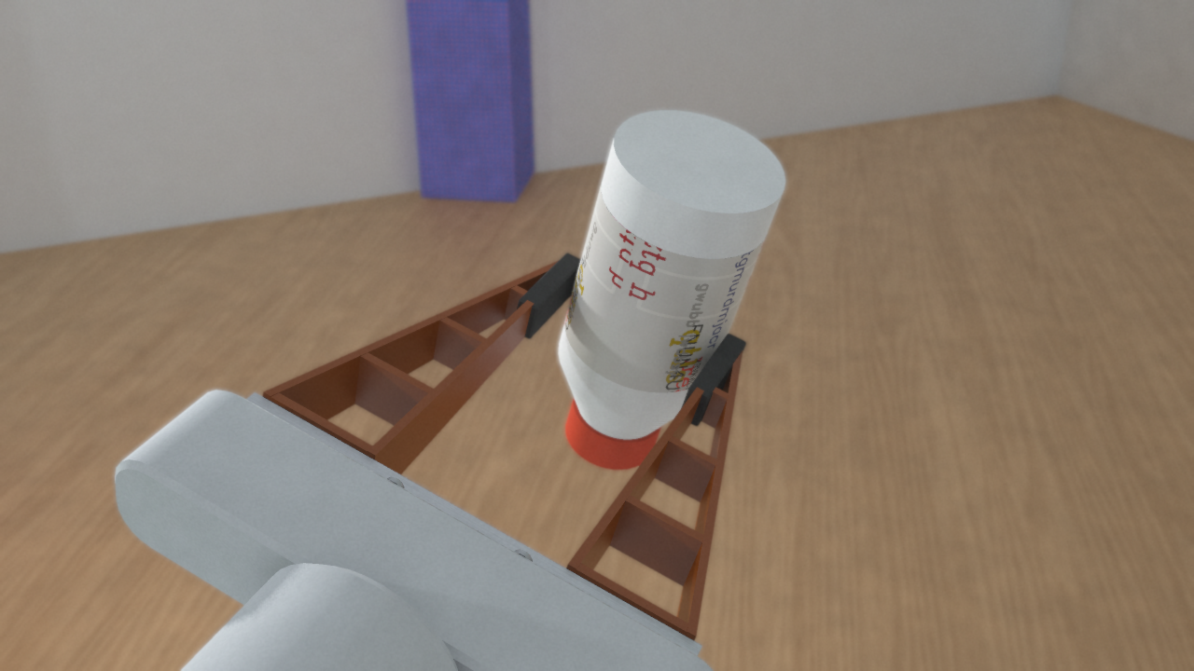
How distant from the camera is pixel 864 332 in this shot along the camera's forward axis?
88.09 inches

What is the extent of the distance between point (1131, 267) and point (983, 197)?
0.47 metres

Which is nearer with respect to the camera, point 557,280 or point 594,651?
point 594,651

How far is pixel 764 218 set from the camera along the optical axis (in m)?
0.31

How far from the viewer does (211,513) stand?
253 mm

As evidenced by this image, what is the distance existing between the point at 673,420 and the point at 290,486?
10.2 centimetres

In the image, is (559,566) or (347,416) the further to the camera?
(347,416)

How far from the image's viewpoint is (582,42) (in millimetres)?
2972

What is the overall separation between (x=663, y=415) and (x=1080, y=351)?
2.00 meters

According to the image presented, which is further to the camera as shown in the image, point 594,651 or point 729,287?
point 729,287

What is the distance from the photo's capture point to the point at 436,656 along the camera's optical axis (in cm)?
23.2

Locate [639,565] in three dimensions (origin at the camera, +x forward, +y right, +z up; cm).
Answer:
(161.5, 5.7, -31.1)

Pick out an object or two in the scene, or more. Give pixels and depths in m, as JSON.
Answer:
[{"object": "bottle", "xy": [660, 275], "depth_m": 0.317}]

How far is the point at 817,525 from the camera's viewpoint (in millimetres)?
1693

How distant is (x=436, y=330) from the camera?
32.3cm

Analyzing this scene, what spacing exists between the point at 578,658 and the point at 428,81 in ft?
8.65

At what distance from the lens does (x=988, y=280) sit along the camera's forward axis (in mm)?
2442

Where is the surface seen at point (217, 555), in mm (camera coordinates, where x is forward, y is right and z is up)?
(261, -83, -48)
